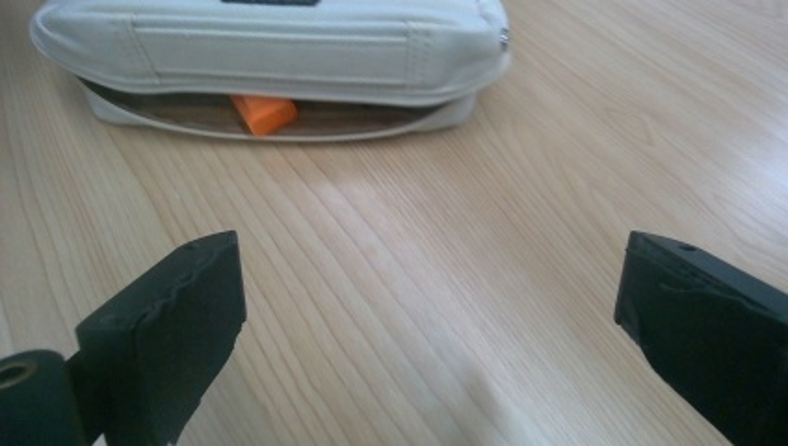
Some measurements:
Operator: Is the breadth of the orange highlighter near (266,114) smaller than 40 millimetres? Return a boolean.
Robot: true
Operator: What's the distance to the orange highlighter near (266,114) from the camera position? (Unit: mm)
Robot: About 193 millimetres.
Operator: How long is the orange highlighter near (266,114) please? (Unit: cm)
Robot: My estimate is 2.5 centimetres.
